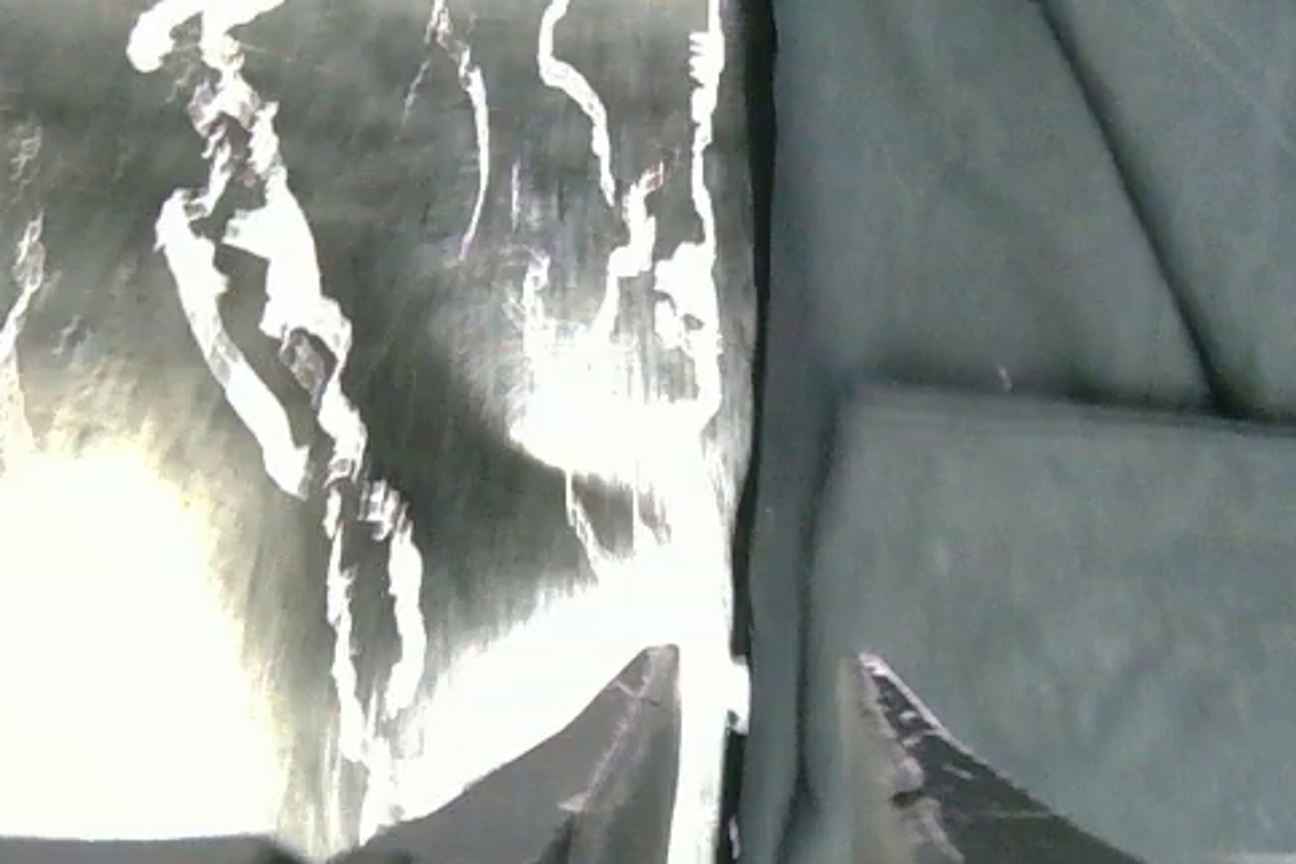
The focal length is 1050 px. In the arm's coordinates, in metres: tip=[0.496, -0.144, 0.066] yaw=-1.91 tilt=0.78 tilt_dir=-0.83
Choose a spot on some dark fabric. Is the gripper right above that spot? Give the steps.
Dark fabric: at (1267, 159)
Going straight down, the gripper lands at: (647, 596)
Error right in the image ≈ 0.144 m
Error up in the image ≈ 0.088 m
Image right, in the arm's axes = (cos(yaw), sin(yaw)) = (cos(-1.91), sin(-1.91)) = (-0.333, -0.943)
Image up, in the arm's axes = (-sin(yaw), cos(yaw)) = (0.943, -0.333)
Move = error right × image right + error up × image up = 0.144 × (-0.333, -0.943) + 0.088 × (0.943, -0.333) = (0.035, -0.165) m
Target = tip + move = (0.496, -0.144) + (0.035, -0.165) = (0.531, -0.309) m
Length of the move = √(0.035² + (-0.165)²) = 0.169 m
Lined up (within 0.02 m)? 0.169 ≥ 0.02, so no
